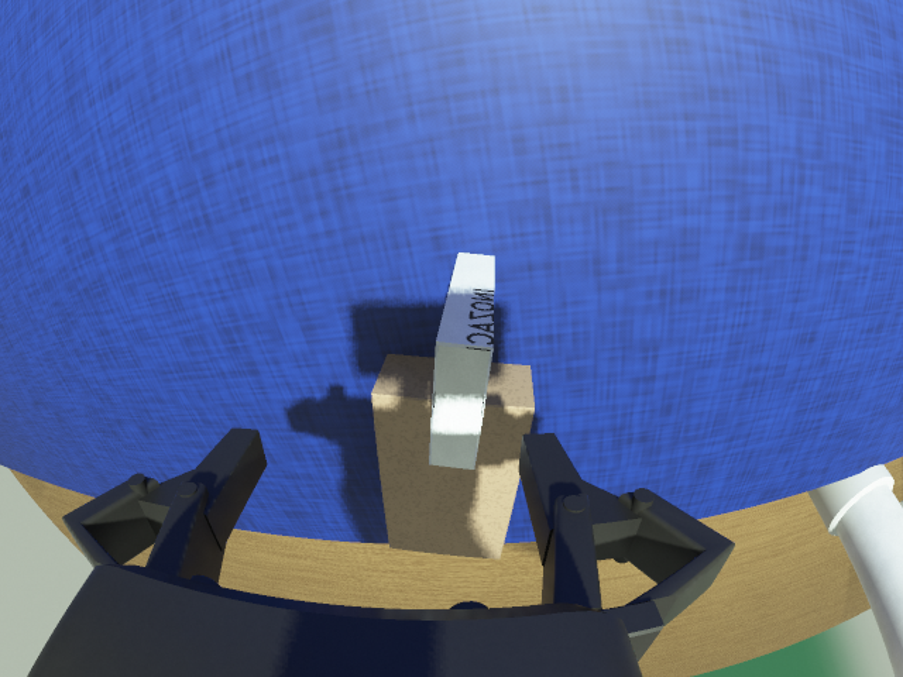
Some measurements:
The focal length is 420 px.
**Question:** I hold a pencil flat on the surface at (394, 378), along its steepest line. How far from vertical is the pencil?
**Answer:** 0°

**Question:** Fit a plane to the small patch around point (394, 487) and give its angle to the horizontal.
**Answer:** 0°

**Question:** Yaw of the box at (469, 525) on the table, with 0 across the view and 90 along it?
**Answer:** 88°

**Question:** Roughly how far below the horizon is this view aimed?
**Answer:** 59°

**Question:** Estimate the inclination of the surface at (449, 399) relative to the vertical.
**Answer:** 90°

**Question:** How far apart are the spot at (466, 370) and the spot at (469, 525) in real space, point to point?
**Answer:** 16 cm

